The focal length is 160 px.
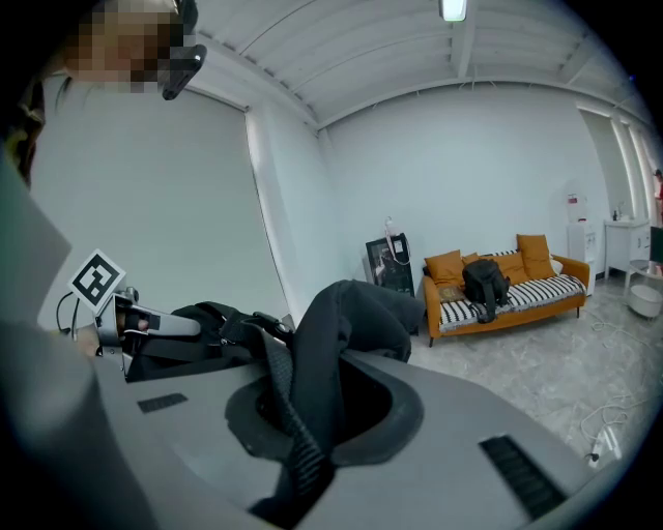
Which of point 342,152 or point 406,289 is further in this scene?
point 342,152

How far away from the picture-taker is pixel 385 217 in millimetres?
1641

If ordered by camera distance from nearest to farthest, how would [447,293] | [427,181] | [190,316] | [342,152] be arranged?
1. [190,316]
2. [447,293]
3. [427,181]
4. [342,152]

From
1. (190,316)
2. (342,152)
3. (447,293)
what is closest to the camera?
(190,316)

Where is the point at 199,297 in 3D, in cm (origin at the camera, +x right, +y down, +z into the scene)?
(-66.9, 14.1, 66.0)

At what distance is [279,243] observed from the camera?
1.103 meters

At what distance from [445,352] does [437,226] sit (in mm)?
1217

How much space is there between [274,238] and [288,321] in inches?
26.35

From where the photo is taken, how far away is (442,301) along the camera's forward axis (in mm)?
1171

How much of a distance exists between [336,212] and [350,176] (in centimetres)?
47.8

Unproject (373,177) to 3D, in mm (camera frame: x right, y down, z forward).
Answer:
(490, -1048, 1587)

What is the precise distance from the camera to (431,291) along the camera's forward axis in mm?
1176

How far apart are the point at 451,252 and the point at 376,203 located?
95.8 centimetres

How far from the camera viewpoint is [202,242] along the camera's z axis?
27.76 inches

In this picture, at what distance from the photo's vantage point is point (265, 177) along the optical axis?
1.021 meters

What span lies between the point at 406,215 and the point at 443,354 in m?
1.388

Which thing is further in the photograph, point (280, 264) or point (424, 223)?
point (424, 223)

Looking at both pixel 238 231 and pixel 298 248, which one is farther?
pixel 298 248

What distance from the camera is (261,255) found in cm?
104.7

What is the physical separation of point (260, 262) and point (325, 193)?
1082 mm

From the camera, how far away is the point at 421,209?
1.455 meters

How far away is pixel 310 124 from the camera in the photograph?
150.2 centimetres

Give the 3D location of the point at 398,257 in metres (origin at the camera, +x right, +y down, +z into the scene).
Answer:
(0.623, -0.117, 1.362)
